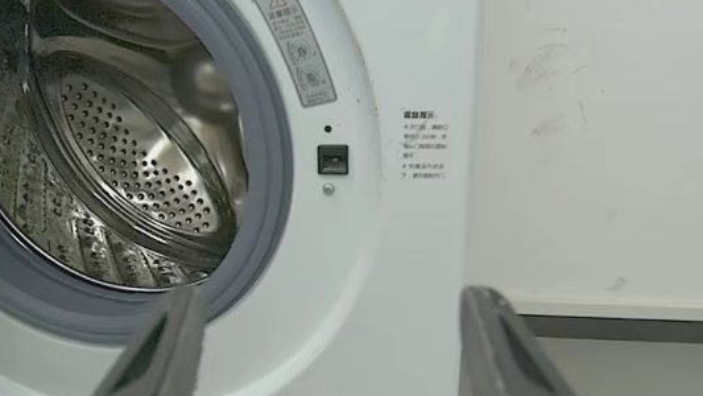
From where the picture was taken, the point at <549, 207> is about 1062mm away.
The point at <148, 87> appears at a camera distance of 868mm.
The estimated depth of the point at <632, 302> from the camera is 1095mm.
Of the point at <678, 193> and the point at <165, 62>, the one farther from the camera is the point at <678, 193>.
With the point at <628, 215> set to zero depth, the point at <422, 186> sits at -599mm.
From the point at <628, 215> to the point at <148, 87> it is 751mm.
